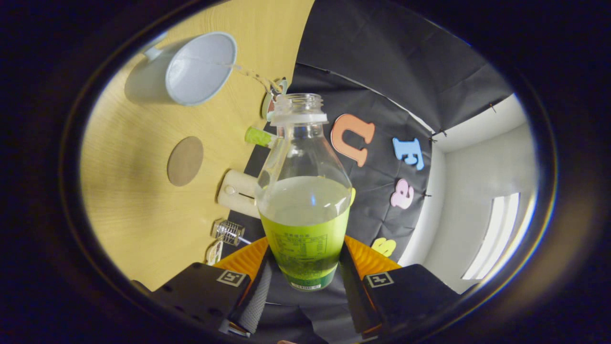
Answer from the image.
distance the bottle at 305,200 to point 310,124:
1.9in
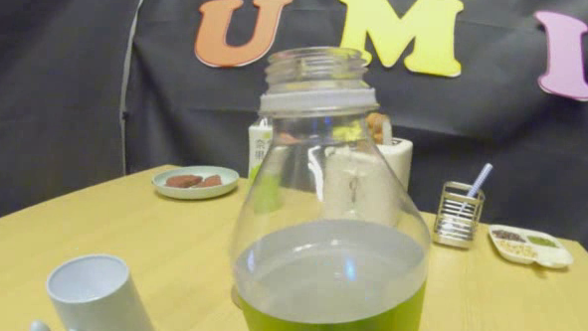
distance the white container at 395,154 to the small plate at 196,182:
18.3in
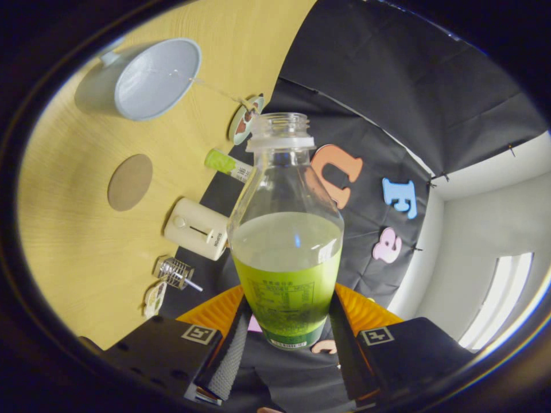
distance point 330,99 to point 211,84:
31.6in
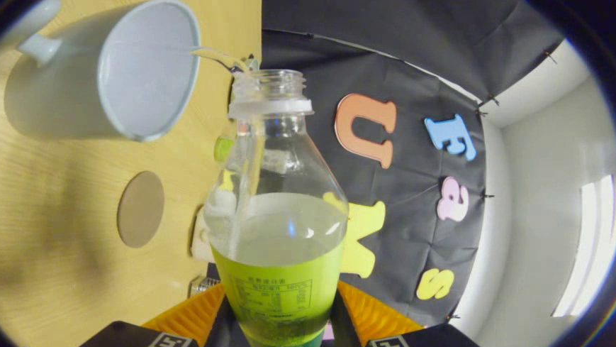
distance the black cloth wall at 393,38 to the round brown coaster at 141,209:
46.5in
